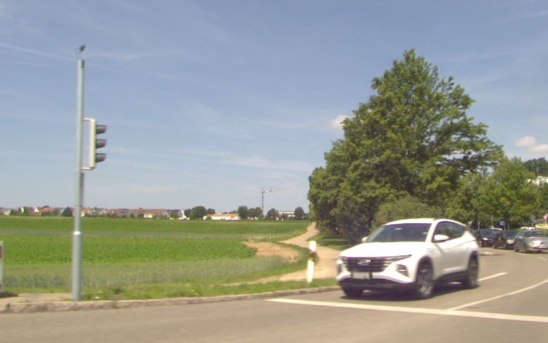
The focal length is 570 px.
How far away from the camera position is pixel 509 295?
1160 centimetres

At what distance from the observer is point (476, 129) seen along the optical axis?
101ft

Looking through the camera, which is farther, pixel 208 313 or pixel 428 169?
pixel 428 169

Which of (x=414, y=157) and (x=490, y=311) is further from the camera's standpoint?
(x=414, y=157)

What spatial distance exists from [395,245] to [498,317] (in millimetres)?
3187

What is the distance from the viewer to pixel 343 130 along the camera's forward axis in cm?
3439

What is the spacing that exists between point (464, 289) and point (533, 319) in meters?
5.15

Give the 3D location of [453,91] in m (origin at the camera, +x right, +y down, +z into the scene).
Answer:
(9.95, -4.24, 30.86)

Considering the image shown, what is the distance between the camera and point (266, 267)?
2474cm

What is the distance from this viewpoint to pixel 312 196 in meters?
55.9

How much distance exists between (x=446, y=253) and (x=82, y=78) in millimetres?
8107

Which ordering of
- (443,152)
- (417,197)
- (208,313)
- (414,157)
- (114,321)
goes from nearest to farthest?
(114,321)
(208,313)
(417,197)
(443,152)
(414,157)

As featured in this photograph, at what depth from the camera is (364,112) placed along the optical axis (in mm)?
31895

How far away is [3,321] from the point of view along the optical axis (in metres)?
8.83

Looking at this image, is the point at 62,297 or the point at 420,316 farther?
the point at 62,297

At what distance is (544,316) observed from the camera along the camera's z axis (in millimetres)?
8415

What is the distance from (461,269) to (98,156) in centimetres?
808

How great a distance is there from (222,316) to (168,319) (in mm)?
869

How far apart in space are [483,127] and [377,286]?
22614 mm

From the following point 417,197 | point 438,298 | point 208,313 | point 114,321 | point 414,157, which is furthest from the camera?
point 414,157

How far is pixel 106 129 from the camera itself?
432 inches

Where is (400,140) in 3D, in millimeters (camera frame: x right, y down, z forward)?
(6529, -1537, 28946)

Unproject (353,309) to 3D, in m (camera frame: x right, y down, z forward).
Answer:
(1.43, 2.37, 9.95)
